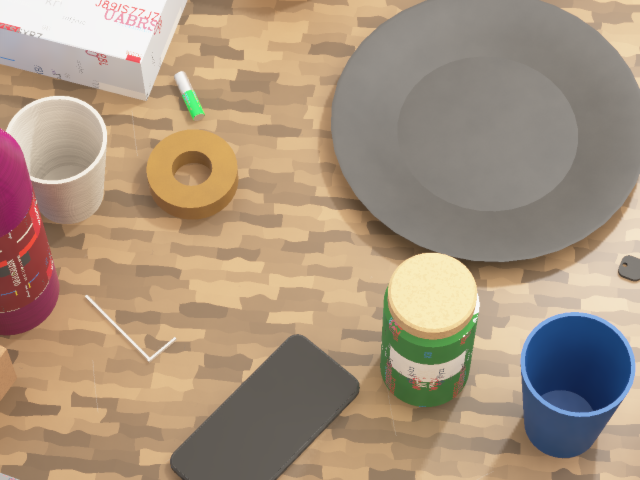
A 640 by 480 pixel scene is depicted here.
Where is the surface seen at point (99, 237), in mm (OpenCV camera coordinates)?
(-173, -2, 1496)

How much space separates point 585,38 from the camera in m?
1.560

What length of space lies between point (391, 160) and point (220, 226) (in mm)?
146

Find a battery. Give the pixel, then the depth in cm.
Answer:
(189, 96), 154.4 cm

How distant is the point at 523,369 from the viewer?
1323 millimetres

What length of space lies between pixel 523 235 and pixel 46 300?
370 mm

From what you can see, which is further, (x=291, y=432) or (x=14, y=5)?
(x=14, y=5)

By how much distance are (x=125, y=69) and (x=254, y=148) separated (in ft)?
0.395

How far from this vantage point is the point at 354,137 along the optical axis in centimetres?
151.9

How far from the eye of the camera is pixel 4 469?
140.5 cm

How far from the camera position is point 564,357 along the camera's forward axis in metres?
1.389

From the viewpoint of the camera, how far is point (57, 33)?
1.518 metres

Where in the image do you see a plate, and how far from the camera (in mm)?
(488, 127), 1537 mm

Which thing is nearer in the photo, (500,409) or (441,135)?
(500,409)

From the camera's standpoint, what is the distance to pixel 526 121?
60.59 inches

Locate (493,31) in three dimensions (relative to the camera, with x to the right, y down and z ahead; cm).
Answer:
(14.3, -17.2, 157.2)

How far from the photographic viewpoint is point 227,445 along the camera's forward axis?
140.4 centimetres

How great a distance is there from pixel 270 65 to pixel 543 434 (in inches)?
15.80
